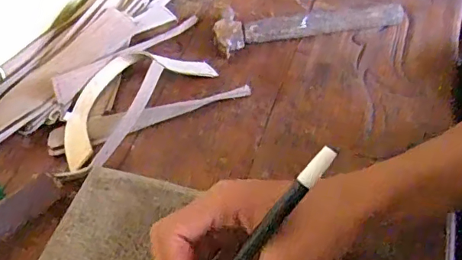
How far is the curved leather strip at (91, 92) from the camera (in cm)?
47.3
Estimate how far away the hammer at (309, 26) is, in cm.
53.9
